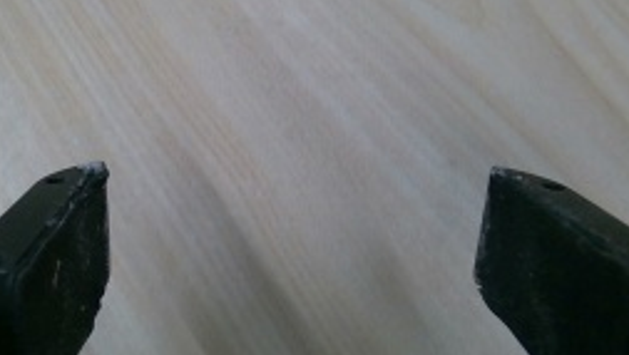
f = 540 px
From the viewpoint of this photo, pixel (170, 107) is 14.3 cm away.
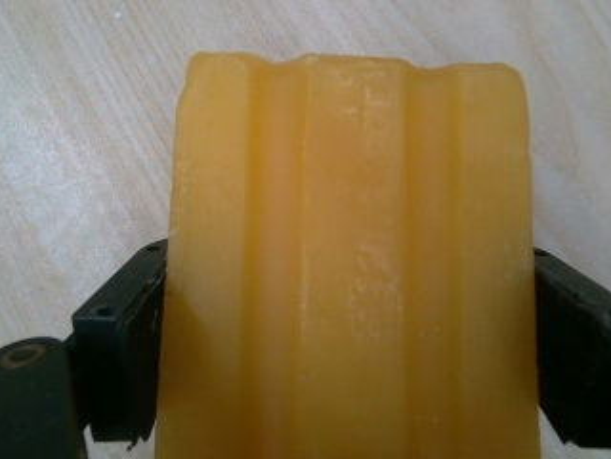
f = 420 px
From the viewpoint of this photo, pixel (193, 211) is 7.7 cm away.
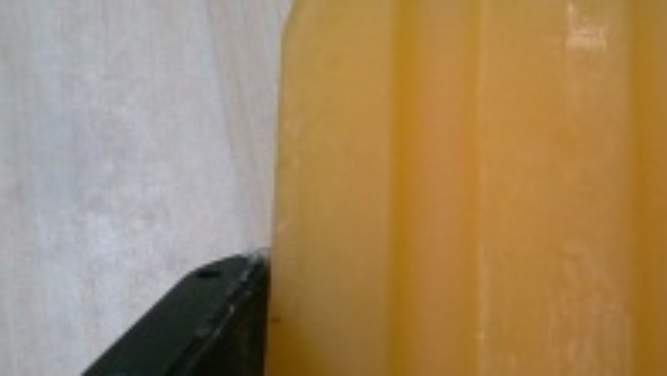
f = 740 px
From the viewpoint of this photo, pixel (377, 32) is 9.3 cm away.
